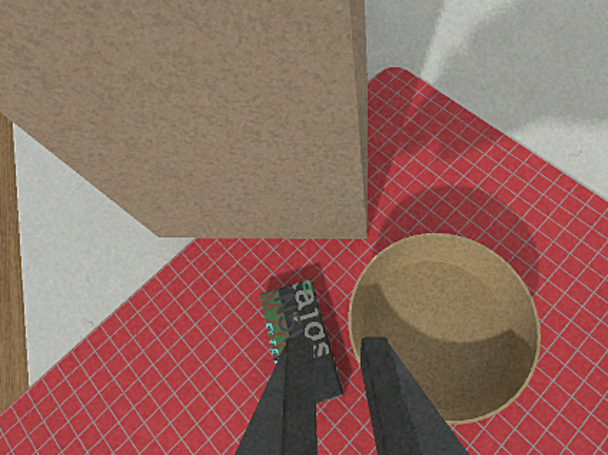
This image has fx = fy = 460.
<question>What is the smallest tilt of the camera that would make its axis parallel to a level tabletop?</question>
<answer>67°</answer>
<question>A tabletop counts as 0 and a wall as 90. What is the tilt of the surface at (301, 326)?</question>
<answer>0°</answer>
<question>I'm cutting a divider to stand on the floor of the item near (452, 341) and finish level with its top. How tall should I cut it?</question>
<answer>2.4cm</answer>
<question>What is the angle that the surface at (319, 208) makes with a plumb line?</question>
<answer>0°</answer>
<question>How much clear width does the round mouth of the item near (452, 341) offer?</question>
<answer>7.0cm</answer>
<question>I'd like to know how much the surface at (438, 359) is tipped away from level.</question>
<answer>0°</answer>
